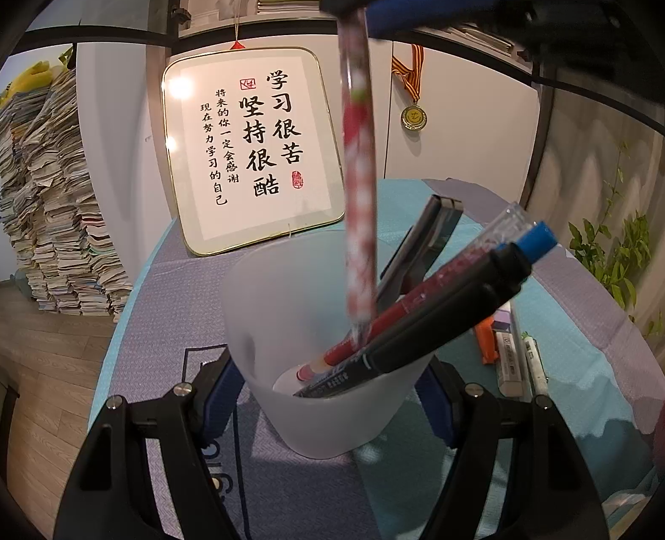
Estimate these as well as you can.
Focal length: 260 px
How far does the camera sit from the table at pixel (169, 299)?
The distance between the camera and the table at pixel (169, 299) comes out to 20.4cm.

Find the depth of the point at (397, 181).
The scene depth at the point at (397, 181) is 44.7cm.

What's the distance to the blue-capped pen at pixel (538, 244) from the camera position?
The blue-capped pen at pixel (538, 244) has a depth from the camera of 3.6cm.

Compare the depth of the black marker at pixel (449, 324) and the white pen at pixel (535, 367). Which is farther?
Of the black marker at pixel (449, 324) and the white pen at pixel (535, 367), the more distant from the viewpoint is the white pen.

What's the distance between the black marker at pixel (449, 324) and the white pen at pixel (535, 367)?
The segment joining the black marker at pixel (449, 324) and the white pen at pixel (535, 367) has a length of 17.8cm.

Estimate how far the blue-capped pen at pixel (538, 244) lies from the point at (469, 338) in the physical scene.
The estimated distance from the blue-capped pen at pixel (538, 244) to the point at (469, 338) is 17.0cm.

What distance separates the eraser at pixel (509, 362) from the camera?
Measured from the camera, the eraser at pixel (509, 362) is 14.8cm away.

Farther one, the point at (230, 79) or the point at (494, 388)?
In this photo, of the point at (230, 79) and the point at (494, 388), the more distant one is the point at (230, 79).

